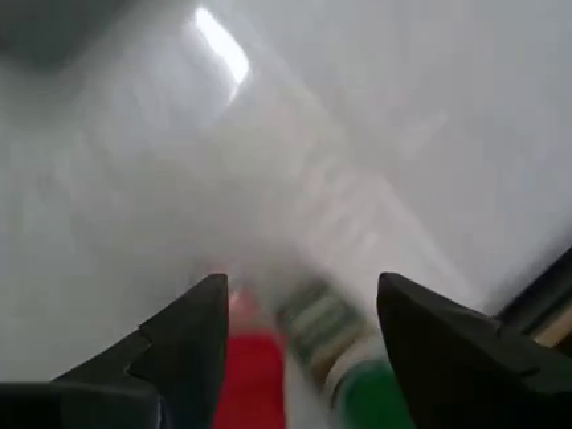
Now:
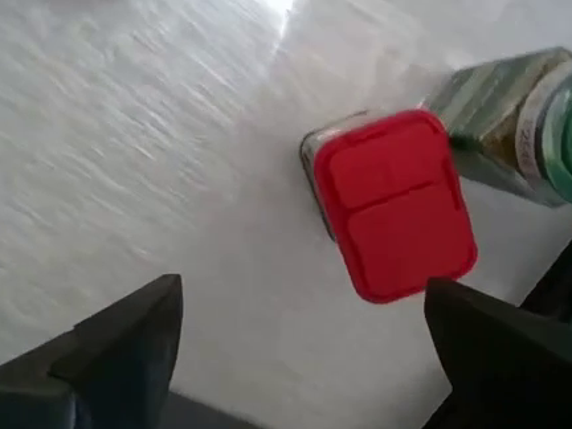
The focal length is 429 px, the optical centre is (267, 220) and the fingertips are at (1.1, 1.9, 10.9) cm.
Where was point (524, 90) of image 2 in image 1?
[338, 349]
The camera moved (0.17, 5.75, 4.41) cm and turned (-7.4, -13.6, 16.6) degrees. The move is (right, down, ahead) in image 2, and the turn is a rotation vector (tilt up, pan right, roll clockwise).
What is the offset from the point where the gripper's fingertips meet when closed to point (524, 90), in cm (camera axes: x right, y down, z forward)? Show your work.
Same point in image 1: (338, 349)
Lens distortion: small
Corrected for the turn = (338, 349) rotated by (7.4, 13.6, -16.6) degrees = (473, 257)
Parallax in y = 257 - 90 = 167 px
Pixels from centre = 257 - 220 = 37 px
Depth = (focal length · move down - pixels from centre · move ahead) / parallax = (429 · 5.75 - 37 · 4.41) / 167 = (2466.75 - 163.17) / 167 = 2303.58 / 167 = 13.8 cm
Right of the camera = (x - centre x) · depth / focal length = (524 - 267) · 13.8 / 429 = 8.3 cm
Down from the camera = (y - centre y) · depth / focal length = (90 - 220) · 13.8 / 429 = -4.2 cm
From the fingertips = (right, down, depth) - fingertips = (8.3, -4.2, 13.8) - (1.1, 1.9, 10.9) = (7.2, -6.1, 2.9) cm
If I closed now, would that point be between the fingertips? no
